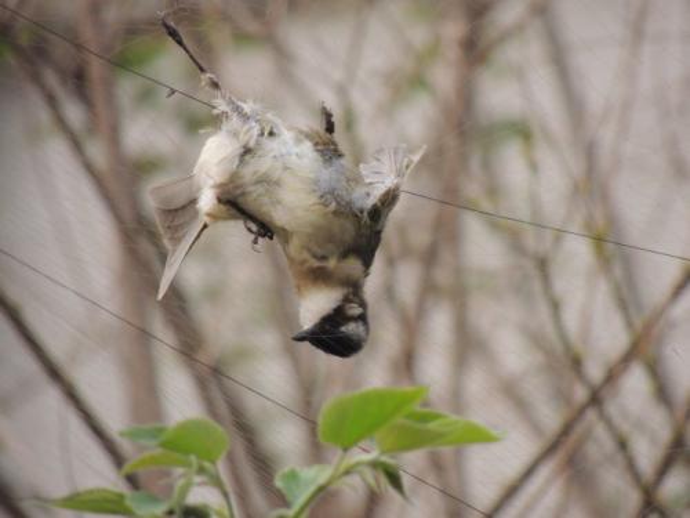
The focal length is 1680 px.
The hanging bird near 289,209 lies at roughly 0.58 m from the camera.
